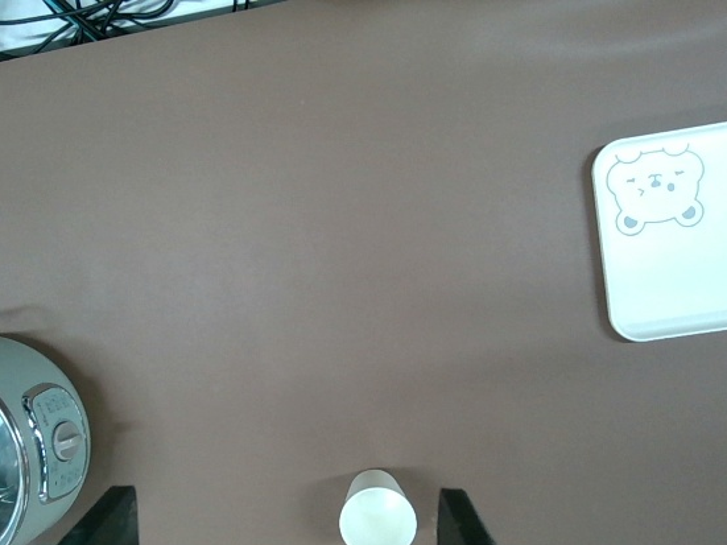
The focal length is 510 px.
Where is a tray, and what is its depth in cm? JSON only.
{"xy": [665, 188], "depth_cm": 55.3}
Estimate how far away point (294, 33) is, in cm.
57.4
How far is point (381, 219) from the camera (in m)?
0.580
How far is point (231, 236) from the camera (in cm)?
59.3
